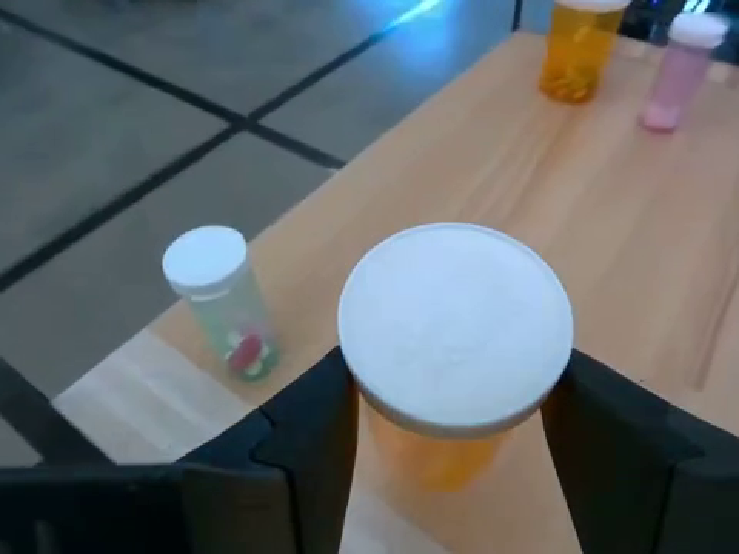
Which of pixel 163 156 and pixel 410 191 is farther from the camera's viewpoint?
pixel 163 156

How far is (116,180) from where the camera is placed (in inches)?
71.95

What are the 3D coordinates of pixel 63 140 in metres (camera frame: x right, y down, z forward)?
(-1.190, -0.532, 2.009)

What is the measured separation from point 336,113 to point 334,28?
80.0 cm

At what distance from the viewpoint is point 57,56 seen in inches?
97.41

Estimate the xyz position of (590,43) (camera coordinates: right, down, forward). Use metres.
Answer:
(0.134, -0.142, 0.294)

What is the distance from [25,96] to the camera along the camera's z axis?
7.339ft

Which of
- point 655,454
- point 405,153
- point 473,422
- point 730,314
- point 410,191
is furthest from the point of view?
point 730,314

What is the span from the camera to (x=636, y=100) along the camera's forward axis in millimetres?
317

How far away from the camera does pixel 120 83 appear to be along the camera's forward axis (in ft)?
7.482

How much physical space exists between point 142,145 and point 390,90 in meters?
1.026

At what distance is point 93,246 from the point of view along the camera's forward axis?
5.275 ft

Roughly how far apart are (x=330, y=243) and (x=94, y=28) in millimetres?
3080

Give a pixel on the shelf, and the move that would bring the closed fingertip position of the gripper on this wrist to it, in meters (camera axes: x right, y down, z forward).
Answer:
[702,231], offset (0.151, -0.043, 0.131)

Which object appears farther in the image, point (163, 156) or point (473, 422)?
point (163, 156)

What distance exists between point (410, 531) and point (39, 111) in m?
2.557

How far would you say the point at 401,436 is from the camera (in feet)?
0.313

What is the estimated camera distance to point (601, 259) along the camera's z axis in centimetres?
23.1
